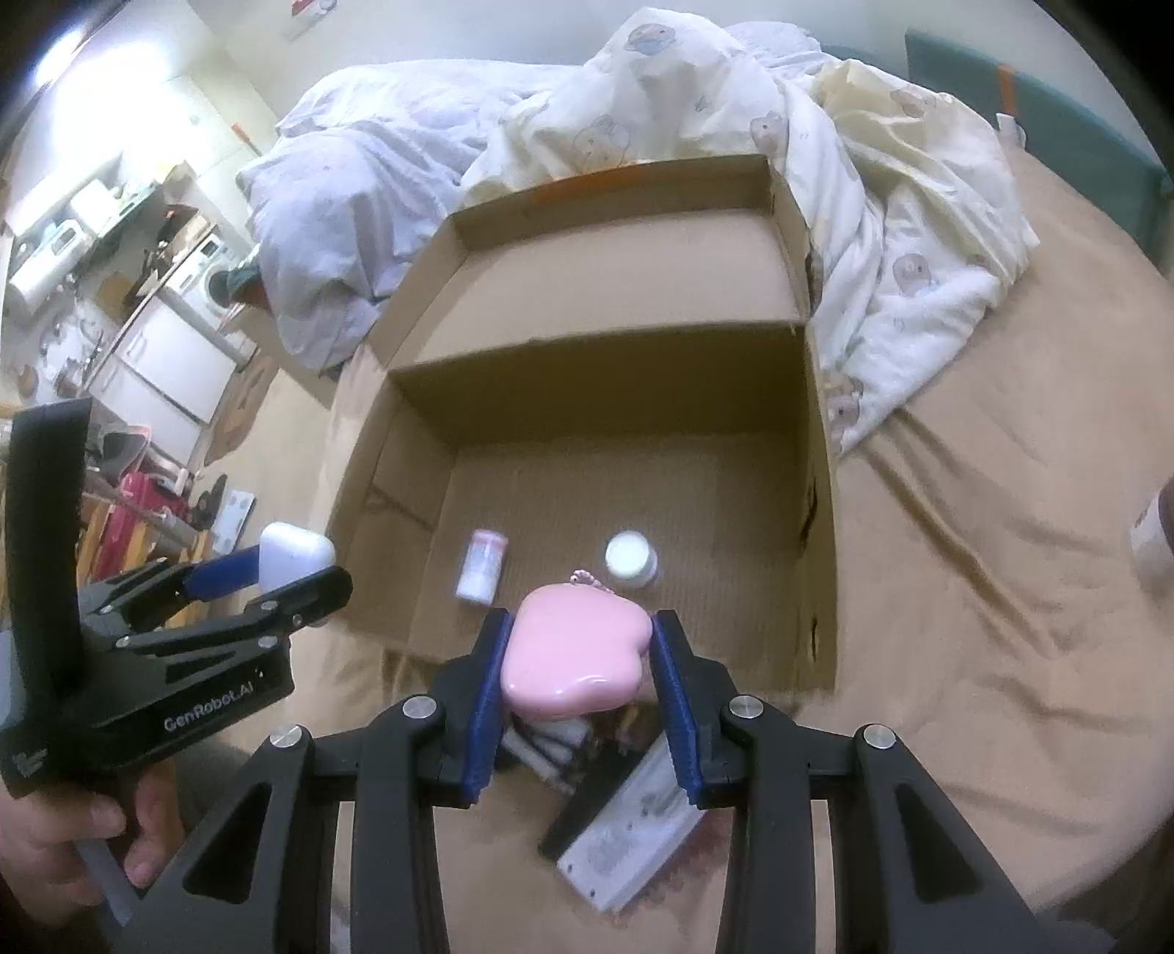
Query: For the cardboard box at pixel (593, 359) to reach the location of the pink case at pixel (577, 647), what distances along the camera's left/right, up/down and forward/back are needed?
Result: Left by 0.7 cm, down by 11.9 cm and back by 15.4 cm
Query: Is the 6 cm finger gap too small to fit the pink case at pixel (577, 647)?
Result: No
